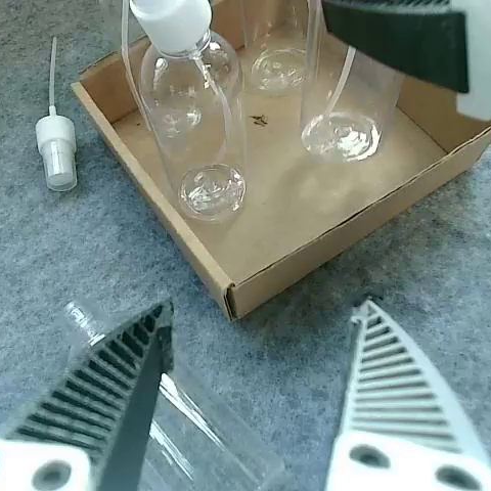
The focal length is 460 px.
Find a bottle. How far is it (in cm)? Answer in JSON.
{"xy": [191, 81], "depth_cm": 17.0}
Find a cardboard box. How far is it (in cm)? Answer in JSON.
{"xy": [310, 207], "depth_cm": 23.7}
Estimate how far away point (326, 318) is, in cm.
21.1
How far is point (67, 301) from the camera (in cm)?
23.6
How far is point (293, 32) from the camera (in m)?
0.292
